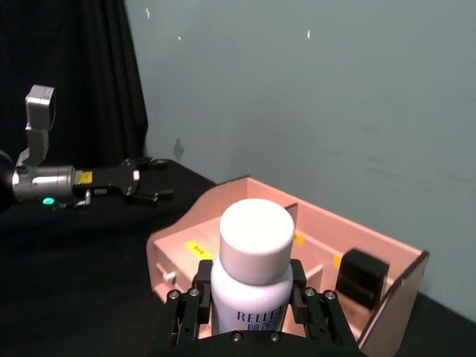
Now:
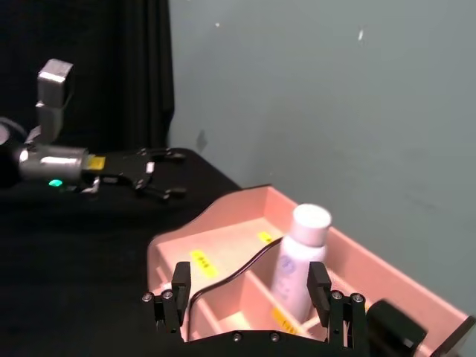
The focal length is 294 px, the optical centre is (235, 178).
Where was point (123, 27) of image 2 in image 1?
[87, 48]
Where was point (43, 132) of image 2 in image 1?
[32, 154]
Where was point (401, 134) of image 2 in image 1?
[355, 114]
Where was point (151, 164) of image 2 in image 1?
[136, 172]
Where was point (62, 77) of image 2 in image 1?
[47, 100]
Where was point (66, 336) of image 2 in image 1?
[82, 336]
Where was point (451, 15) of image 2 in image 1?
[377, 10]
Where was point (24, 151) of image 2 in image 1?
[15, 174]
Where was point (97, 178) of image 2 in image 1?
[88, 191]
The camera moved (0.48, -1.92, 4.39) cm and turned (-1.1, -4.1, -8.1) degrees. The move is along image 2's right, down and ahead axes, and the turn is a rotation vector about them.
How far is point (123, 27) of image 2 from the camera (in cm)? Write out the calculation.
Match in image 1: (87, 48)
Lens distortion: small
With the camera's turn undone = (87, 48) rotated by (1.1, 4.1, 8.1) degrees = (131, 28)
Shift in x = 131 - 123 = 8 px, too small to triangulate
Depth by eye ≈ 92.9 cm
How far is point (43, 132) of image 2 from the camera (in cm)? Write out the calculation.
Match in image 1: (32, 154)
Lens distortion: small
With the camera's turn undone = (32, 154) rotated by (1.1, 4.1, 8.1) degrees = (67, 124)
Shift in x = 67 - 43 = 24 px
Pixels from centre = 67 - 235 = -168 px
Depth = (focal length * move right - pixels from centre * move ahead) / shift = (294 * 0.48 - (-168) * 4.39) / 24 = (141.12 - (-737.52)) / 24 = 878.64 / 24 = 36.6 cm
